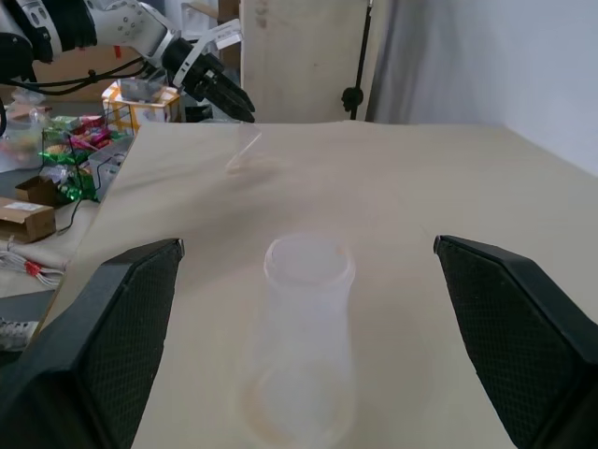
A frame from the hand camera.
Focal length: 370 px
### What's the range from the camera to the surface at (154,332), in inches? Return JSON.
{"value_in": 3.2}

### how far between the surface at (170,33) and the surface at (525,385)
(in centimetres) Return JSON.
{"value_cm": 49.4}

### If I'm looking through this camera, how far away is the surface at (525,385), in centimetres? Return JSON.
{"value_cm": 6.5}

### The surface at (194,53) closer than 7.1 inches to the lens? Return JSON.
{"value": false}

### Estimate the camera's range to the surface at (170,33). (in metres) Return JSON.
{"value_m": 0.440}

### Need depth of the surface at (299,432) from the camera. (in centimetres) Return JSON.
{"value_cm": 22.9}

